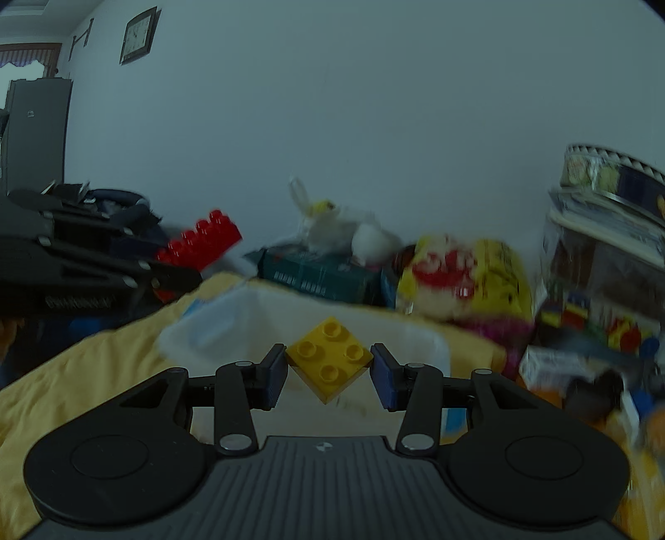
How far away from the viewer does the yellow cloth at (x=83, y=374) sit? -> approximately 324mm
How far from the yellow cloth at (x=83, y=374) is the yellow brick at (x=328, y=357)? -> approximately 415mm
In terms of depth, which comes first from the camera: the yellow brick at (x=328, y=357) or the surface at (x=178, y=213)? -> the yellow brick at (x=328, y=357)
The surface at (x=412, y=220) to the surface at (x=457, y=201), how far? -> approximately 120mm
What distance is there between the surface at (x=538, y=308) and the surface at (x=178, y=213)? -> approximately 1130mm
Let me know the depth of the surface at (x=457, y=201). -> approximately 647mm
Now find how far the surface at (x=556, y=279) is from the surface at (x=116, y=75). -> approximately 1843mm
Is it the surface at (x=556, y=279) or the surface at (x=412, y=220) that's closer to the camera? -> the surface at (x=556, y=279)
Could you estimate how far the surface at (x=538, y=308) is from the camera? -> approximately 389mm
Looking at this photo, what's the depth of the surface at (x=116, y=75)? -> approximately 1006mm
